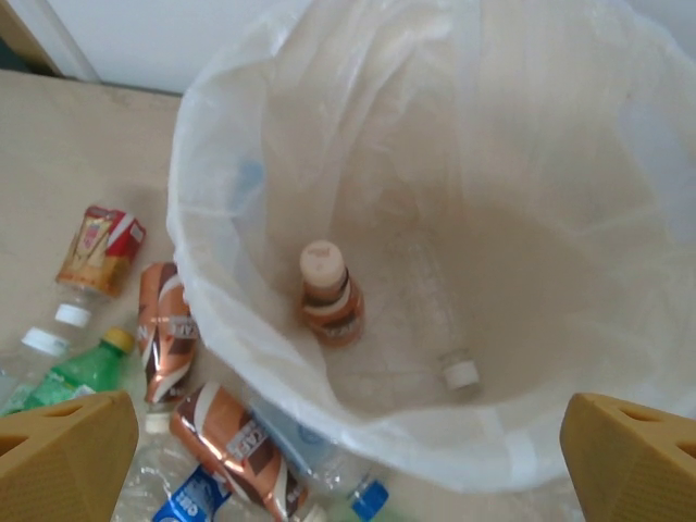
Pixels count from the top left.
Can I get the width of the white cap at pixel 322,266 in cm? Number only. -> 3.1
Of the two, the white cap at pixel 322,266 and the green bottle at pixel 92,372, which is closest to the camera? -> white cap
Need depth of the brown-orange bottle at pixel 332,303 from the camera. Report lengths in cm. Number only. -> 34.8
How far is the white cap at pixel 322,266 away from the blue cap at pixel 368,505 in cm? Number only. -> 21.2
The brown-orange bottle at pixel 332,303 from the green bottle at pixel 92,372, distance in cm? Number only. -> 24.8
